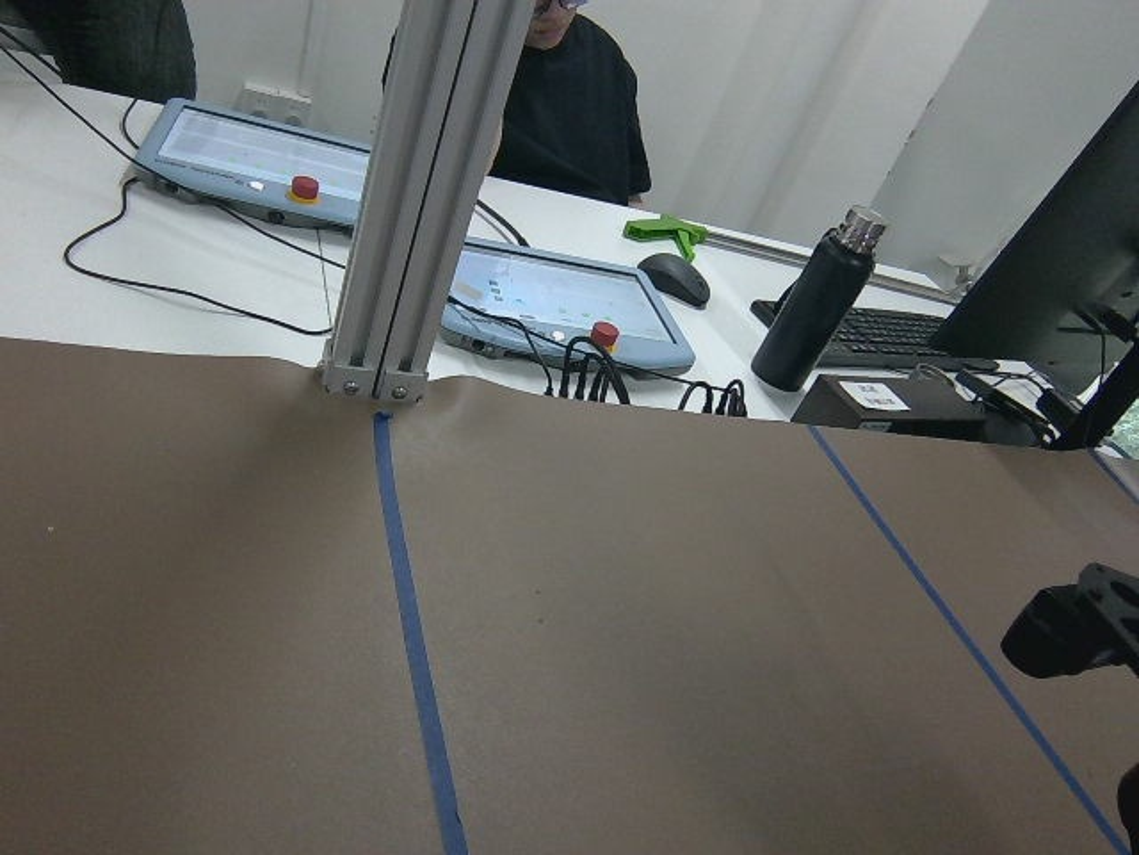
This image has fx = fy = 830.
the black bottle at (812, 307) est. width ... 68 millimetres.
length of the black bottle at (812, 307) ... 231 millimetres.
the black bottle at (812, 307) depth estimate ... 969 millimetres.
